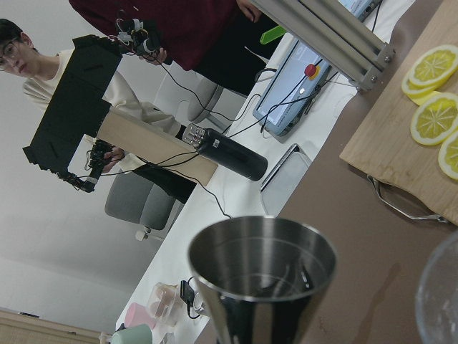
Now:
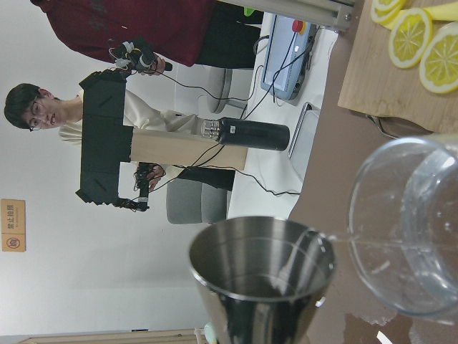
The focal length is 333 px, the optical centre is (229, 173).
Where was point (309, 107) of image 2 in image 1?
[297, 149]
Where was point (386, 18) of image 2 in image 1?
[417, 93]
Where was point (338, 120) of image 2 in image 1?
[333, 171]
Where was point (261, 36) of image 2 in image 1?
[267, 68]
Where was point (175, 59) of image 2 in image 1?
[174, 58]
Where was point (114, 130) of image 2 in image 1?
[91, 99]
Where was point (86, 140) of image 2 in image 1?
[57, 98]
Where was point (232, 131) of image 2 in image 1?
[215, 145]
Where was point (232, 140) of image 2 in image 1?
[211, 153]
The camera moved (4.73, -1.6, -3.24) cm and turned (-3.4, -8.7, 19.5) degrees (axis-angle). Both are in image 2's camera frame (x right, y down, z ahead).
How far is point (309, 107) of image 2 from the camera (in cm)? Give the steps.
Match in image 1: (297, 149)
Lens distortion: small
Corrected for the turn = (297, 149) rotated by (3.4, 8.7, -19.5) degrees = (335, 97)
Disparity in x = 335 - 309 = 26 px
Pixels from centre = 335 - 229 = 106 px
Depth = (focal length × move right - pixels from centre × move ahead) / disparity = (333 × 4.73 - 106 × (-3.24)) / 26 = (1575.09 - (-343.44)) / 26 = 1918.53 / 26 = 73.8 cm
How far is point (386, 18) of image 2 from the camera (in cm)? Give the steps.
Match in image 1: (417, 93)
Lens distortion: small
Corrected for the turn = (417, 93) rotated by (3.4, 8.7, -19.5) degrees = (447, -12)
Disparity in x = 447 - 386 = 61 px
Pixels from centre = 447 - 229 = 218 px
Depth = (focal length × move right - pixels from centre × move ahead) / disparity = (333 × 4.73 - 218 × (-3.24)) / 61 = (1575.09 - (-706.32)) / 61 = 2281.41 / 61 = 37.4 cm
